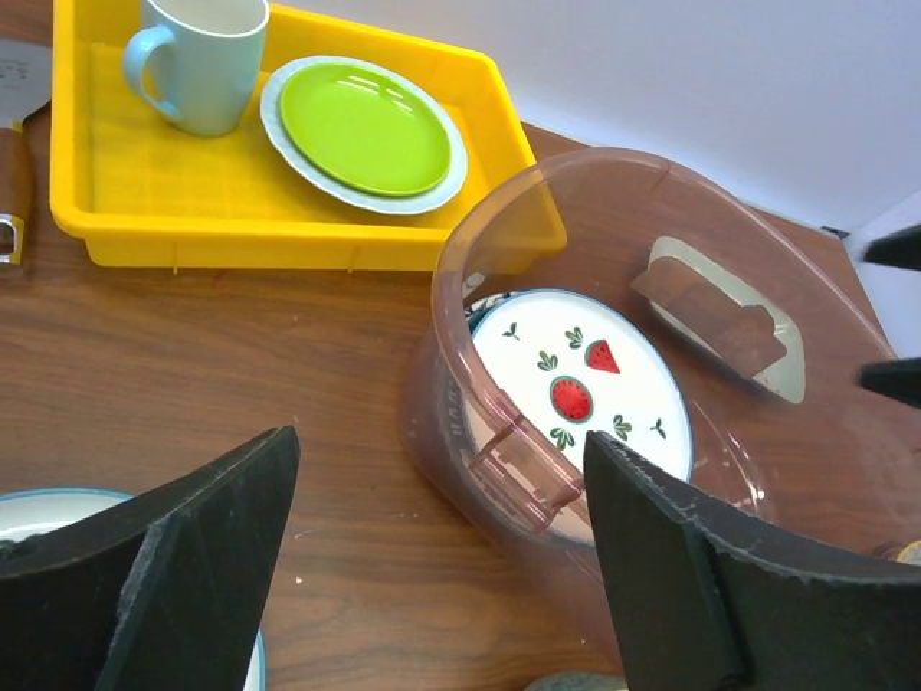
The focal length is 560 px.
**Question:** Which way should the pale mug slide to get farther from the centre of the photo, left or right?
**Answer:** left

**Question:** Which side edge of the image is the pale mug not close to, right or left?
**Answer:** right

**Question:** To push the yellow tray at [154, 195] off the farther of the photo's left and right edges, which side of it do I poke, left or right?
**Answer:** left

